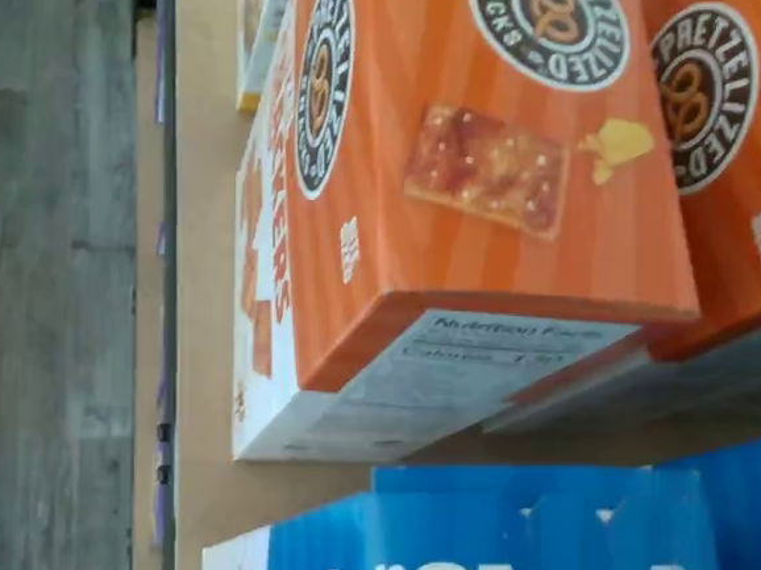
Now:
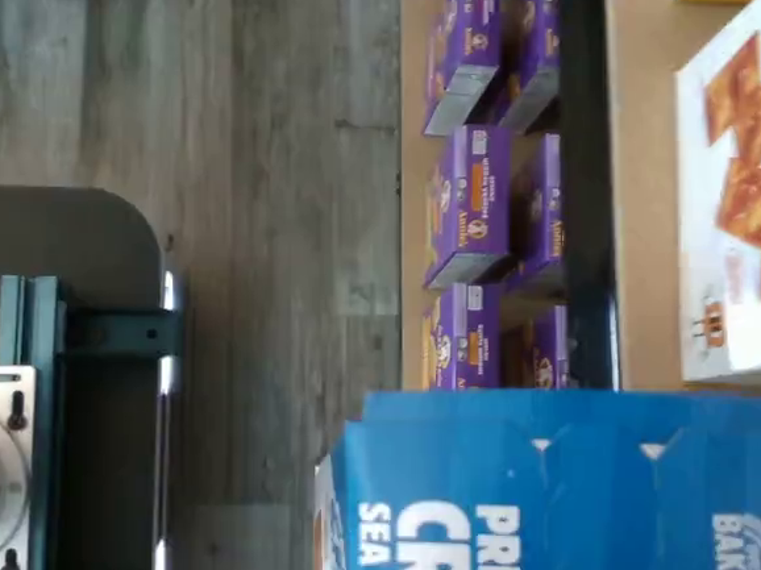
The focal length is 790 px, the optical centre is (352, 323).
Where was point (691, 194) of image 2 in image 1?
[235, 281]
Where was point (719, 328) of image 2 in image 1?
[242, 402]
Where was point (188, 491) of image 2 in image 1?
out of view
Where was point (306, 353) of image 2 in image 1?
[32, 482]
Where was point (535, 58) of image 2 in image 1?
hidden
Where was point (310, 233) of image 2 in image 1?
[40, 354]
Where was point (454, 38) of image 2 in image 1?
hidden
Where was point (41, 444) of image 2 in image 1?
out of view
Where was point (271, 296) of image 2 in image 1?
out of view
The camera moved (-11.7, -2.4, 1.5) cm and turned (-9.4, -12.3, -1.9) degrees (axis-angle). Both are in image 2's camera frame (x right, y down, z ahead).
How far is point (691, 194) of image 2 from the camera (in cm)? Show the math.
Match in image 1: (235, 281)
Lens distortion: small
Without the rotation = (235, 281) rotated by (9.4, 12.3, 1.9) degrees = (409, 148)
Disparity in x = 409 - 691 = -282 px
Pixels from centre = 409 - 352 = 57 px
Depth = (focal length * move right - pixels from centre * move ahead) / disparity = (790 * (-11.7) - 57 * 1.5) / (-282) = (-9243 - 85.5) / (-282) = -9328.5 / (-282) = 33.1 cm
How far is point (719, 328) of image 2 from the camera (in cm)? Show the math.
Match in image 1: (242, 402)
Lens distortion: small
Without the rotation = (242, 402) rotated by (9.4, 12.3, 1.9) degrees = (412, 271)
Disparity in x = 412 - 719 = -307 px
Pixels from centre = 412 - 352 = 60 px
Depth = (focal length * move right - pixels from centre * move ahead) / disparity = (790 * (-11.7) - 60 * 1.5) / (-307) = (-9243 - 90) / (-307) = -9333 / (-307) = 30.4 cm
